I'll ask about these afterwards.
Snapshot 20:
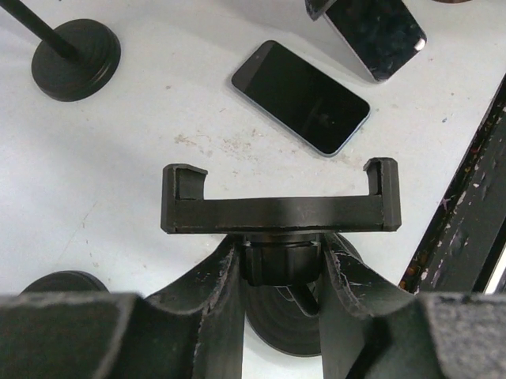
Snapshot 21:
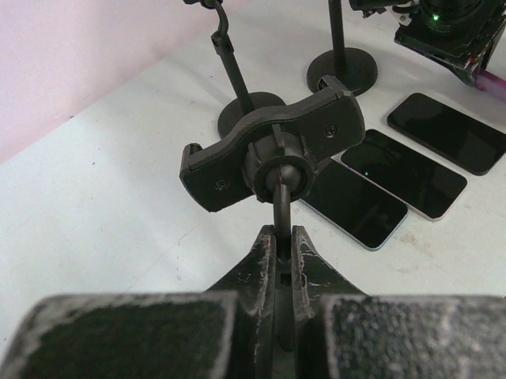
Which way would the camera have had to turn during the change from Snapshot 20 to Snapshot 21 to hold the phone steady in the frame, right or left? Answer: right
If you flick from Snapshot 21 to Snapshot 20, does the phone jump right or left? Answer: left
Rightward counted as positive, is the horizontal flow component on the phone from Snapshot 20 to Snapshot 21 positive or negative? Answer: positive
